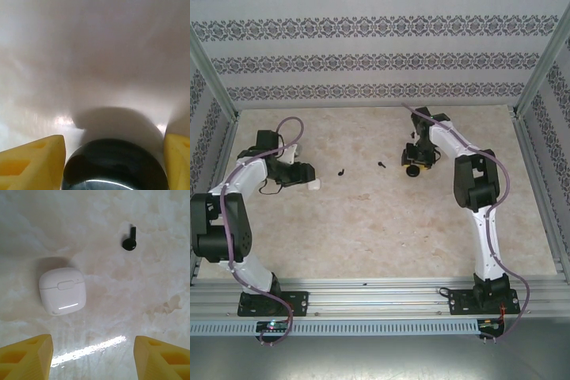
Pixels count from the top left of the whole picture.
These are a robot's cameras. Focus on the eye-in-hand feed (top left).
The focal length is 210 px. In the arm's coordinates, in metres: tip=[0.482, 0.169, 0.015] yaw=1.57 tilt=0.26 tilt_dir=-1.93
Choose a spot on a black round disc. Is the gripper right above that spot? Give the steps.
Black round disc: at (113, 169)
Going straight down, the gripper lands at: (114, 145)
Gap right in the picture ≈ 0.002 m
Gap up in the picture ≈ 0.000 m
Picture right, in the arm's axes = (cos(yaw), sin(yaw)) = (cos(1.57), sin(1.57)) = (0.001, 1.000)
Picture up, in the arm's axes = (-sin(yaw), cos(yaw)) = (-1.000, 0.001)
Move = gap right * picture right + gap up * picture up = 0.002 * (0.001, 1.000) + 0.000 * (-1.000, 0.001) = (0.000, 0.002) m
New position = tip + move = (0.482, 0.169) + (0.000, 0.002) = (0.482, 0.171) m
Length of the move = sqrt(0.000^2 + 0.002^2) = 0.002 m
Lined up (within 0.02 m)? 0.002 < 0.02, so yes
